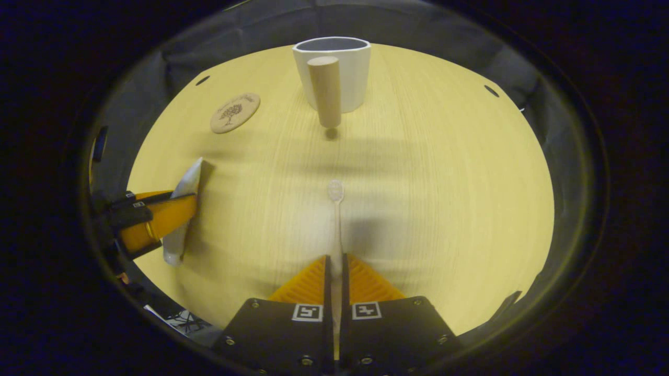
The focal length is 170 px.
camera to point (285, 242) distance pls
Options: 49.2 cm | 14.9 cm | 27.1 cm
14.9 cm
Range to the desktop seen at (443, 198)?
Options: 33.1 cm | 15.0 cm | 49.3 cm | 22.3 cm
15.0 cm
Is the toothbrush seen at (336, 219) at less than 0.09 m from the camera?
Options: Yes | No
No
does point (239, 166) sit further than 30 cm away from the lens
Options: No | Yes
No
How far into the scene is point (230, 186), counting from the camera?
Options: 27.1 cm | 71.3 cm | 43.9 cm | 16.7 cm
16.7 cm
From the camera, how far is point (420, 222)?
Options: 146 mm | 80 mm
146 mm
